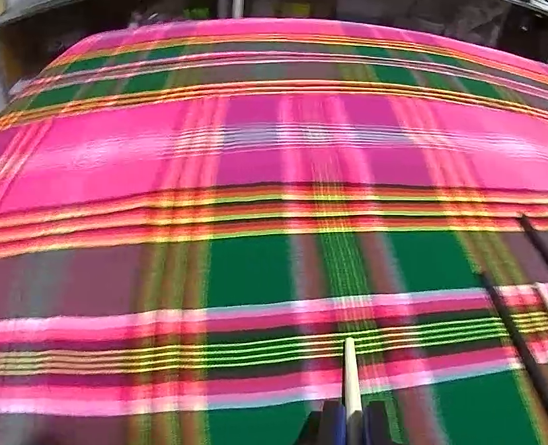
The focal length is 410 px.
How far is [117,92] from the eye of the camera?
11.41 inches

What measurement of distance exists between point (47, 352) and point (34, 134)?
184 millimetres

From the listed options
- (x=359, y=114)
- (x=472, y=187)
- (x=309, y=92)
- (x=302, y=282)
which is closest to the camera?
(x=302, y=282)

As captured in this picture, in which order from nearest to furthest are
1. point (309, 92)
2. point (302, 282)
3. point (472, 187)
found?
point (302, 282) → point (472, 187) → point (309, 92)

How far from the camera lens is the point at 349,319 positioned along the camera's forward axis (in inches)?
5.71

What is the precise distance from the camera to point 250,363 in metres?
0.13

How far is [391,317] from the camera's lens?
0.14m

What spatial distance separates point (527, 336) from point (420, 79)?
9.70 inches

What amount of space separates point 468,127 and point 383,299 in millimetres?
173

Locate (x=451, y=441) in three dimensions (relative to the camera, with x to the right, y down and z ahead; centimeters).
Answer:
(5.6, 7.1, 10.9)

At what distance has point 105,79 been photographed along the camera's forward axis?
31.3 cm

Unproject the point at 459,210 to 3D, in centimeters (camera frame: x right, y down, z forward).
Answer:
(9.4, -0.9, 19.3)

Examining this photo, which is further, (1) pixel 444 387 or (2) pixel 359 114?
(2) pixel 359 114

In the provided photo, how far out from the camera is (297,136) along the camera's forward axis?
0.23 meters

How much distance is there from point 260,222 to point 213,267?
3.2 cm

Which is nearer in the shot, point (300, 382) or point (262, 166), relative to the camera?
point (300, 382)

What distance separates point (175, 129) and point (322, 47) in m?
0.20

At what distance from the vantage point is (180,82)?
0.29m

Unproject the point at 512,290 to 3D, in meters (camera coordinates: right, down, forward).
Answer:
(0.104, 0.027, 0.155)

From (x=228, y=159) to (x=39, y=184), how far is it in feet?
0.37

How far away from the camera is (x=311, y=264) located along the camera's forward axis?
0.16m

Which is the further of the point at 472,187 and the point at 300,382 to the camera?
the point at 472,187

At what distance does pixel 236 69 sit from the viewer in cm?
31.3
